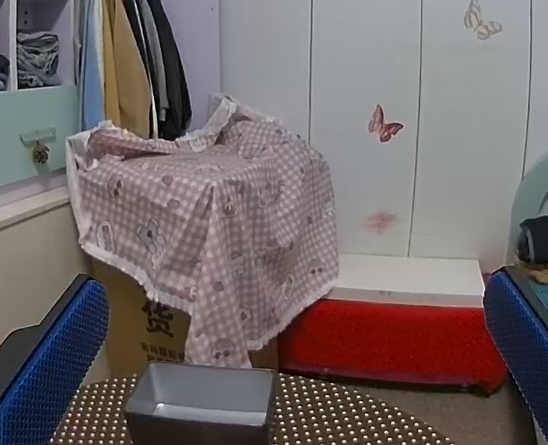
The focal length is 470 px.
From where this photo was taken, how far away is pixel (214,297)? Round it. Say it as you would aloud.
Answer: One hundred seven centimetres.
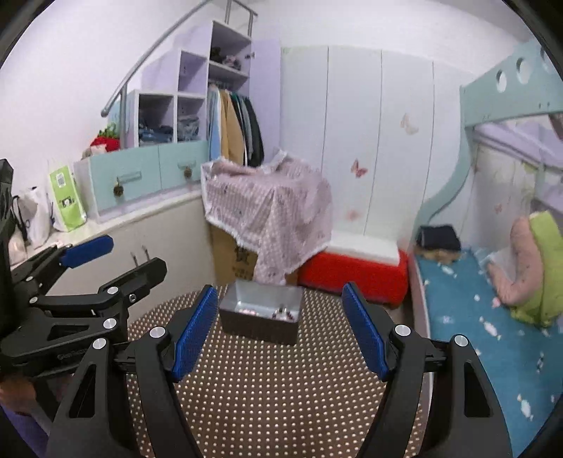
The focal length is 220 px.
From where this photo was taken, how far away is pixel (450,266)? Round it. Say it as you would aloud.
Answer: One hundred six centimetres.
